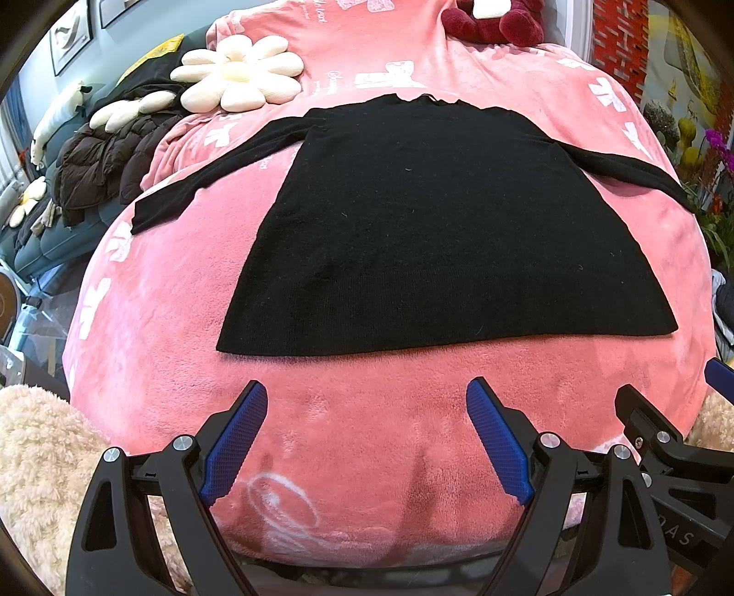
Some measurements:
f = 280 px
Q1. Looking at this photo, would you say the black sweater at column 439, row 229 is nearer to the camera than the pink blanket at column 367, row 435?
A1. No

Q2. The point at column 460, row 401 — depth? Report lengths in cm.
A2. Estimated at 16.2cm.

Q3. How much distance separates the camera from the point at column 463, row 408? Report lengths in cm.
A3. Maybe 16.0cm.

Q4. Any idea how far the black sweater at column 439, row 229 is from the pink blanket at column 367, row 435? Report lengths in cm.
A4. I'd say 16.2cm.

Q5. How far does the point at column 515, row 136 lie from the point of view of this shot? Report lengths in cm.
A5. Estimated at 33.3cm.

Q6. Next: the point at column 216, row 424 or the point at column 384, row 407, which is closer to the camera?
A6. Closer: the point at column 216, row 424

